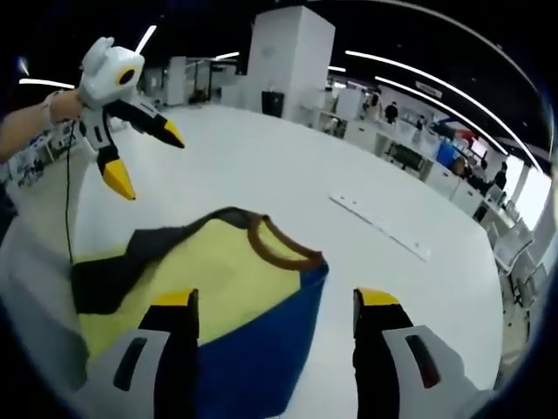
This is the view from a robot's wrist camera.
1. Depth comparison between the flat white strip at (379,225) and the garment at (218,279): which is farther?
flat white strip
2. What's the as-the-crow-flies distance from the surface at (182,200) to the garment at (218,279) in cm? A rough figure will do. Just the number.
22
3. Please tell me the depth of the surface at (418,125) as seen from the camera. (Unit: cm) A rough figure will do. Just the number.
538
4. Depth check: is the surface at (228,349) in front of the surface at (374,127) from the camera's point of view?
yes
5. Is the camera closer to the surface at (148,222) than to the surface at (248,267)?
no
